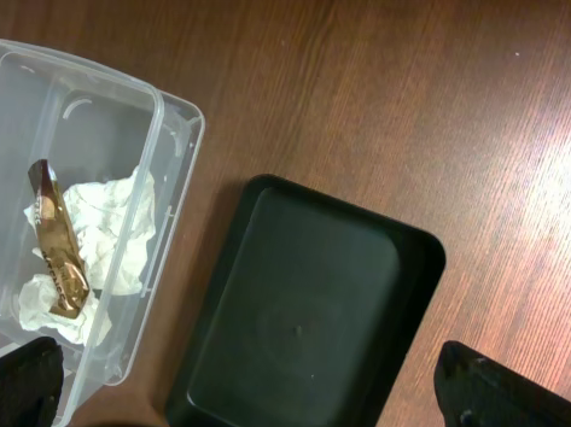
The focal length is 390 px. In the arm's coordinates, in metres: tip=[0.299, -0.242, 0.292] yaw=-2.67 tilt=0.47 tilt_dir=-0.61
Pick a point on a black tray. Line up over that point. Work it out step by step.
Black tray: at (326, 275)
Spot straight below the gripper: (318, 248)
Error right in the picture ≈ 0.008 m
Error up in the picture ≈ -0.026 m
Picture right, in the arm's axes = (cos(yaw), sin(yaw)) = (cos(-2.67), sin(-2.67)) = (-0.891, -0.454)
Picture up, in the arm's axes = (-sin(yaw), cos(yaw)) = (0.454, -0.891)
Move = error right * picture right + error up * picture up = 0.008 * (-0.891, -0.454) + (-0.026) * (0.454, -0.891) = (-0.019, 0.020) m
Goal = tip + move = (0.299, -0.242) + (-0.019, 0.020) = (0.280, -0.222) m
Length of the move = sqrt((-0.019)^2 + 0.020^2) = 0.028 m
Already lined up (within 0.02 m)? 0.028 >= 0.02, so no
